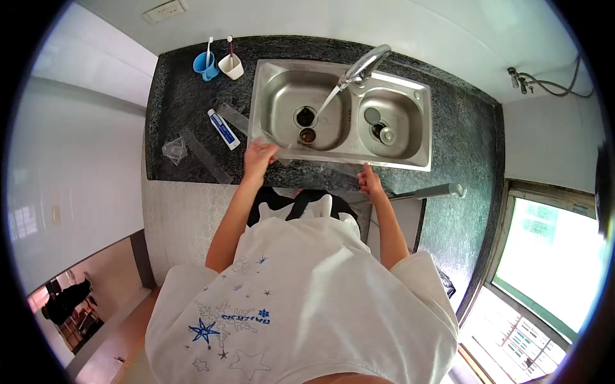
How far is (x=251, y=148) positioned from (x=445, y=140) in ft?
2.661

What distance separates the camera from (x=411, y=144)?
831 millimetres

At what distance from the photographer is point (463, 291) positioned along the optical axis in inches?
33.87

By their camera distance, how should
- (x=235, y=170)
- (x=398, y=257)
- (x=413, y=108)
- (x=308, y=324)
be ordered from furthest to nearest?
(x=413, y=108) > (x=235, y=170) > (x=398, y=257) > (x=308, y=324)

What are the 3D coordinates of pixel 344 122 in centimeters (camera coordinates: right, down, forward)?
(15.2, -29.7, 81.7)

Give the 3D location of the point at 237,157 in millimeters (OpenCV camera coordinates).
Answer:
(-262, -123, 682)

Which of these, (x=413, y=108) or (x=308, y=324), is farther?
(x=413, y=108)

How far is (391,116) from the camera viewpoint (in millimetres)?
839

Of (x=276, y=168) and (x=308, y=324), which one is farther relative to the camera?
(x=276, y=168)

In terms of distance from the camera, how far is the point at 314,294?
0.254 meters

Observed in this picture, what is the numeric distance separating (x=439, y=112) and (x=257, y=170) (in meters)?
0.809

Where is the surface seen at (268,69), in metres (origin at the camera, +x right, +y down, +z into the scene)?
(-0.155, -0.465, 0.640)

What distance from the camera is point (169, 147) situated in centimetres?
65.3

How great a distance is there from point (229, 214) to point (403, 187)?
2.132ft

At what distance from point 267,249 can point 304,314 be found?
0.594 feet

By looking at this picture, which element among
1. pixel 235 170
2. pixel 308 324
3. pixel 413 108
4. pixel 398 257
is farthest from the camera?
pixel 413 108

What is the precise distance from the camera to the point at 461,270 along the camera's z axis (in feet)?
2.748

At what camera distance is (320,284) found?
27.6cm

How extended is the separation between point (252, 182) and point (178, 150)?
1.416 ft

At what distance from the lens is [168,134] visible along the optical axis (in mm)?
650

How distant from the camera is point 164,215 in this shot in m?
1.448

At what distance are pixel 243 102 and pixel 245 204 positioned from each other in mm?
415
